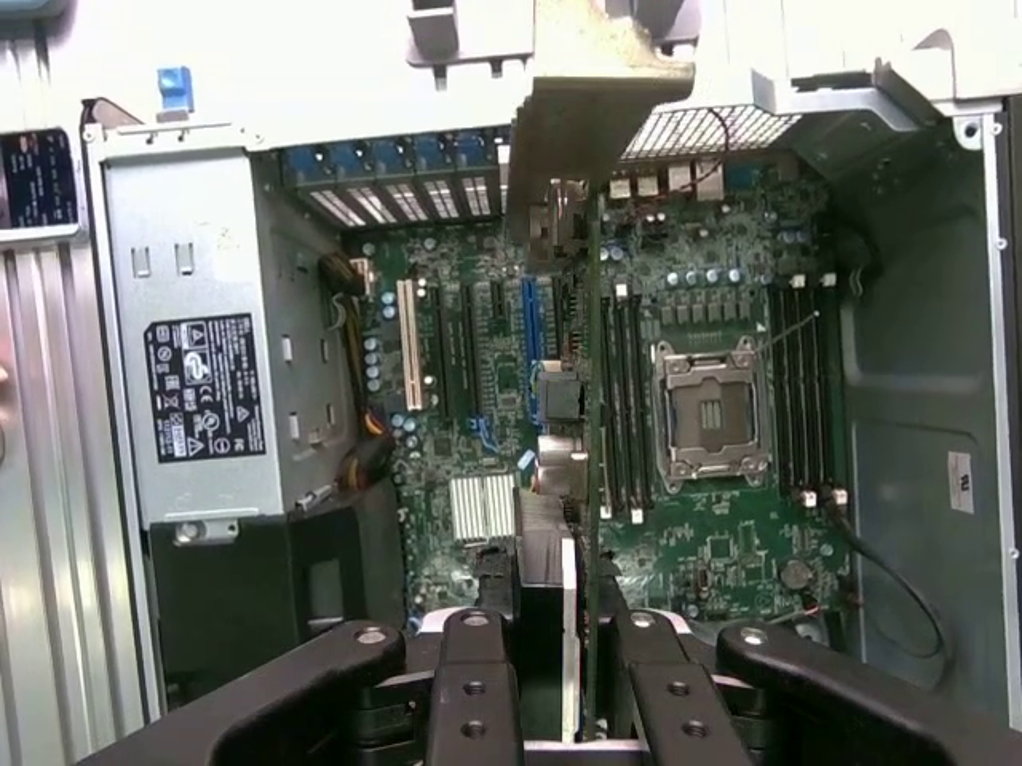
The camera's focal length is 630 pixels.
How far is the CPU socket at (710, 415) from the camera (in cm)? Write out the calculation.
Real size: about 8.2 cm
Endpoints: (707, 355), (714, 476)
Size in the image = sqrt((714 - 707)^2 + (476 - 355)^2) = 121 px
Depth = focal length * real size / size in the image = 630 * 8.2 / 121 = 42.7 cm
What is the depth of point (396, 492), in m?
0.428
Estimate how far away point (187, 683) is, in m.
0.294
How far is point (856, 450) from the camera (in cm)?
41.5
